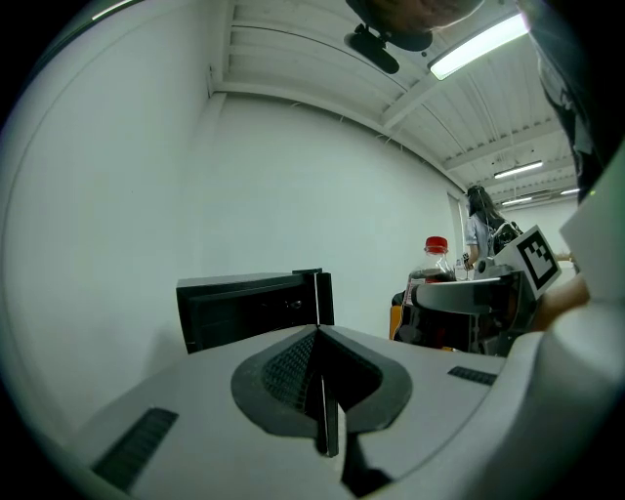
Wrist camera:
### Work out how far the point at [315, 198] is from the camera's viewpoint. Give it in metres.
1.22 metres

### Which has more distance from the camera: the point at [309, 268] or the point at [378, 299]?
the point at [378, 299]

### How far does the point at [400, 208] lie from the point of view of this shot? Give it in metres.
1.66 metres

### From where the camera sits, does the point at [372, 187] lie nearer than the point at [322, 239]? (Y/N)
N

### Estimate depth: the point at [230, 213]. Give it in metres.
0.95 metres

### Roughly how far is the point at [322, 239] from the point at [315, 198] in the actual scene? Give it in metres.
0.36 metres

